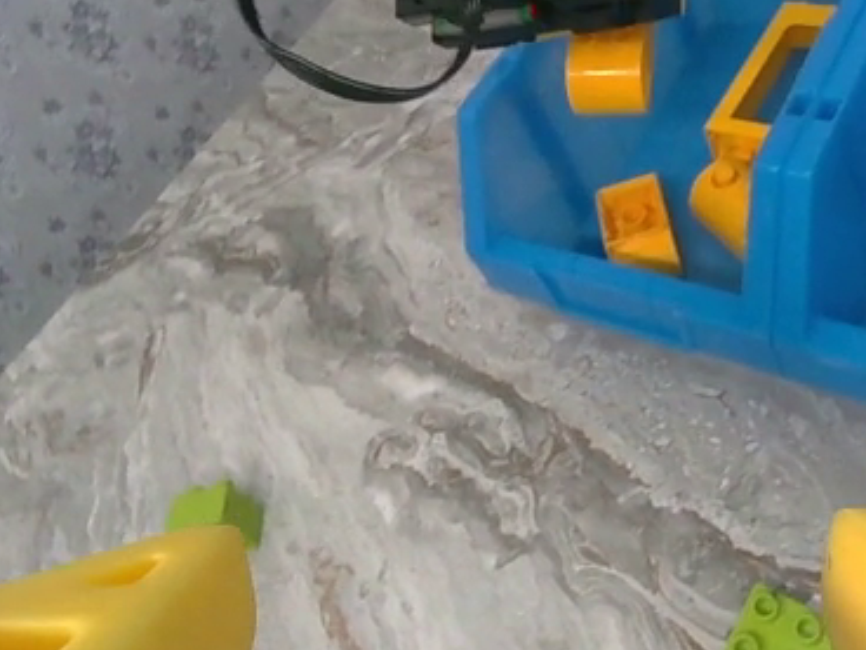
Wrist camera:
wrist cam: the lime green brick above or below the jaws' center line, how far

Down by 199 mm.

What's the distance from the claw tips to the blue bin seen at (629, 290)?

292 mm.

Where does the lime green brick sit, left or right, with respect to the gripper?

Right.

